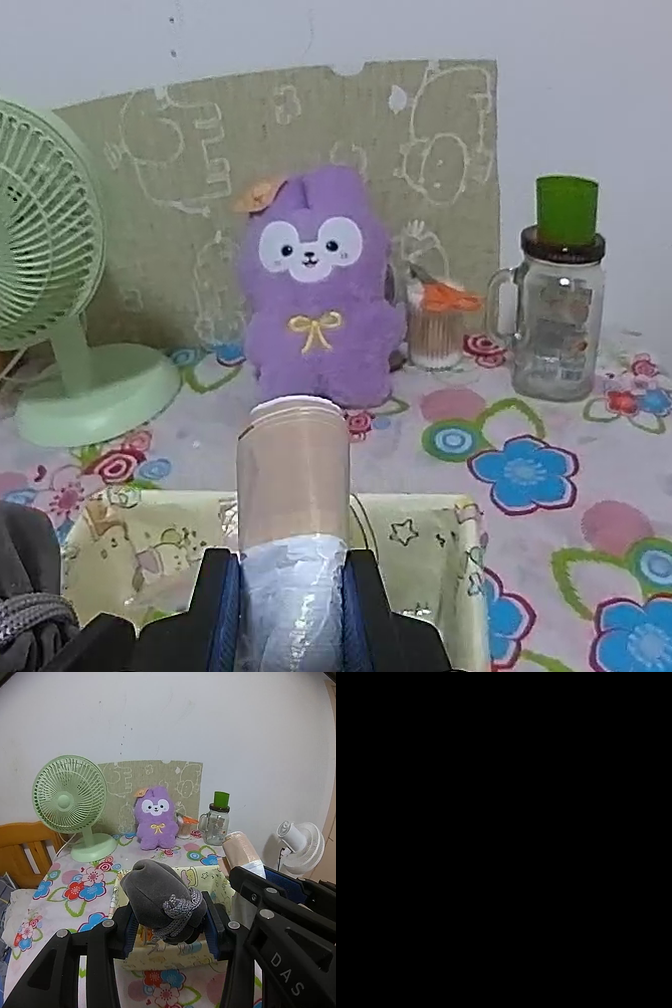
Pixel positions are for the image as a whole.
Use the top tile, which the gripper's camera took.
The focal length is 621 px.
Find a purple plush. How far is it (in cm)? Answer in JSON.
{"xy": [316, 289], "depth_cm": 50.9}
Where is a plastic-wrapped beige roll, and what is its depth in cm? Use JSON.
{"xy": [291, 520], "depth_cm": 12.1}
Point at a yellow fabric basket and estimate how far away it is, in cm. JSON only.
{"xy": [477, 591], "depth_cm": 23.2}
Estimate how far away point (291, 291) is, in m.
0.515
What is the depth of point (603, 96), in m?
0.480
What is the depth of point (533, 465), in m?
0.437
